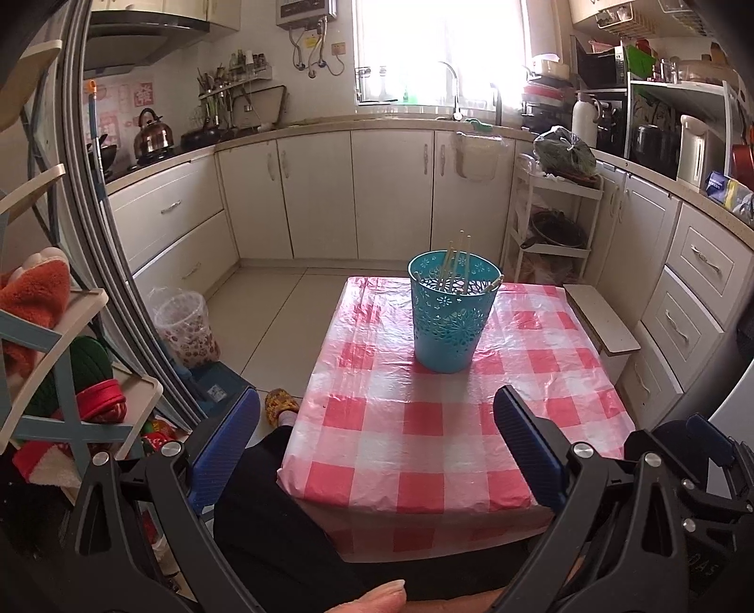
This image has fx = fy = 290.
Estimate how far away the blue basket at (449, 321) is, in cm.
41.3
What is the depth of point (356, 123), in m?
1.10
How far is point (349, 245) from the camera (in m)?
1.48
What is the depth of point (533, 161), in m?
0.89
